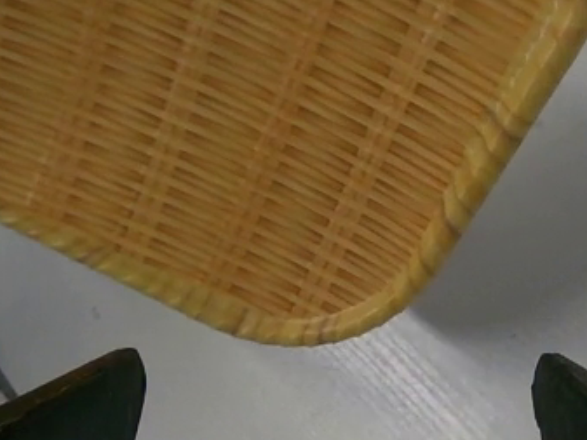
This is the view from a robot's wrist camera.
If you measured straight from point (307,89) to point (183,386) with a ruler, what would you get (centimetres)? 22.5
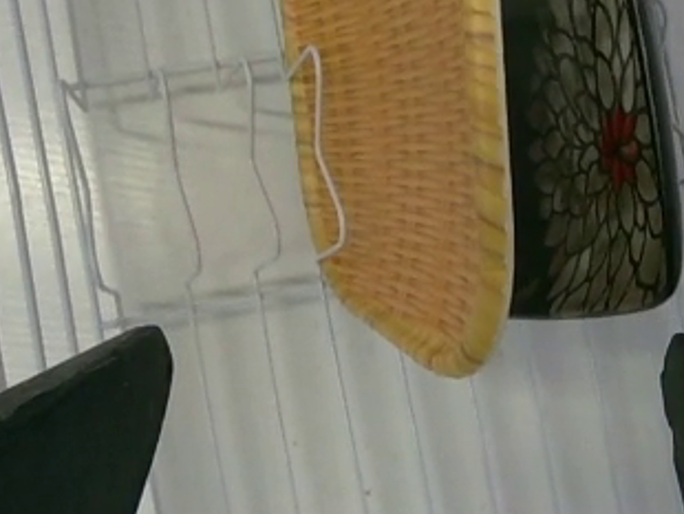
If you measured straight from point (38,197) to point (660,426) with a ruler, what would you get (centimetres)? 32.3
